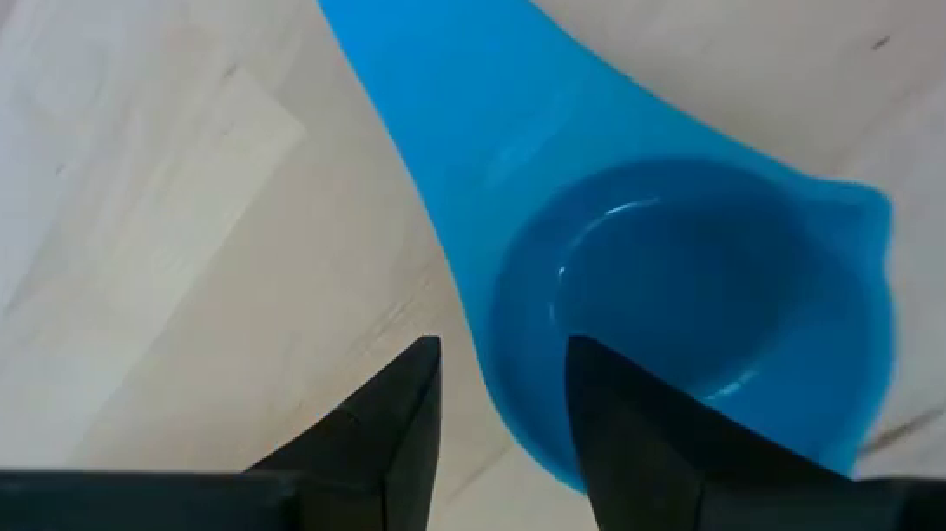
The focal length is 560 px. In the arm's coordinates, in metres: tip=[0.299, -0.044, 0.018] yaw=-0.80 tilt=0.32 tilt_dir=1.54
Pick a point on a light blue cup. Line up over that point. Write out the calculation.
Light blue cup: pixel (630, 235)
Where the gripper would land: (517, 324)
Gap right in the image ≈ 0.026 m
Gap up in the image ≈ 0.022 m
Image right, in the arm's axes = (cos(yaw), sin(yaw)) = (cos(-0.80), sin(-0.80)) = (0.697, -0.717)
Image up, in the arm's axes = (-sin(yaw), cos(yaw)) = (0.717, 0.697)
Move = gap right × image right + gap up × image up = 0.026 × (0.697, -0.717) + 0.022 × (0.717, 0.697) = (0.034, -0.003) m
Goal = tip + move = (0.299, -0.044) + (0.034, -0.003) = (0.333, -0.047) m
Length of the move = √(0.034² + (-0.003)²) = 0.034 m
Lined up to begin with (within 0.02 m)? 0.034 ≥ 0.02, so no
